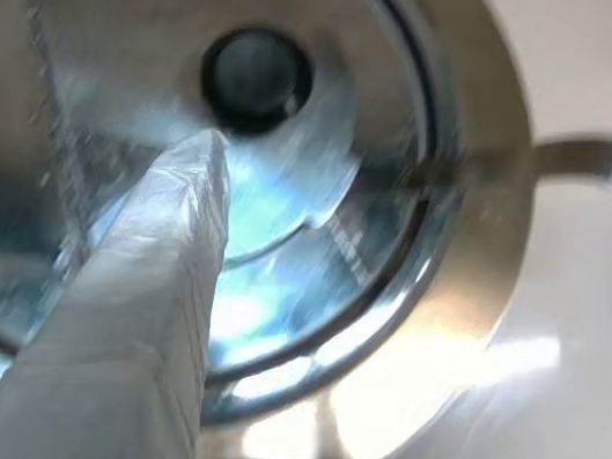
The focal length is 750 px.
(1) Depth reading at the spot at x=127, y=399?
Solution: about 0.08 m
(2) Compute the depth of the spot at x=157, y=32 in camera coordinates.
Solution: about 0.29 m
(3) Work out how far the spot at x=296, y=89 is from the camera's viewpoint.
Solution: about 0.29 m
(4) In this picture, how far from the camera is the spot at x=448, y=312?
Solution: about 0.28 m
(5) the depth at the spot at x=258, y=267?
Solution: about 0.28 m
